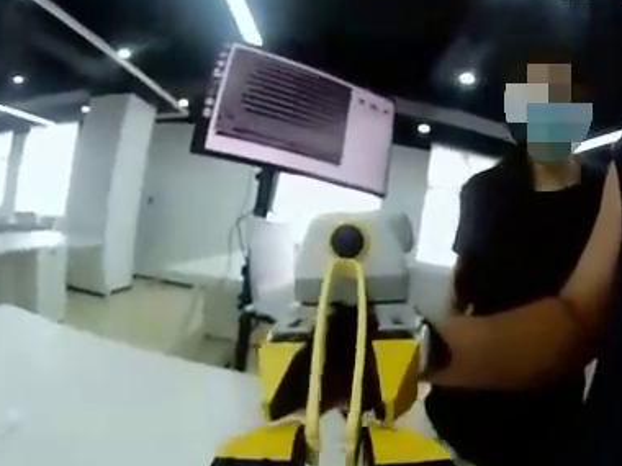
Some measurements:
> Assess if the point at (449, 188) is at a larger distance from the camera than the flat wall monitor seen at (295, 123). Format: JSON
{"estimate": true}
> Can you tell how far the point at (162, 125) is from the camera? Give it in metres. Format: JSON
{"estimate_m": 4.949}
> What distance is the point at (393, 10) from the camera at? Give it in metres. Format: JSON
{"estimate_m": 2.318}
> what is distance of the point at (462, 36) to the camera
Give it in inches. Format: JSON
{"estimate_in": 95.5}
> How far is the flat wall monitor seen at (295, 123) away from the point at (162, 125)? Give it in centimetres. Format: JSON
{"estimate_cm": 483.9}
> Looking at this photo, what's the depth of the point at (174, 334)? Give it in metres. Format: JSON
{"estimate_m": 2.921}
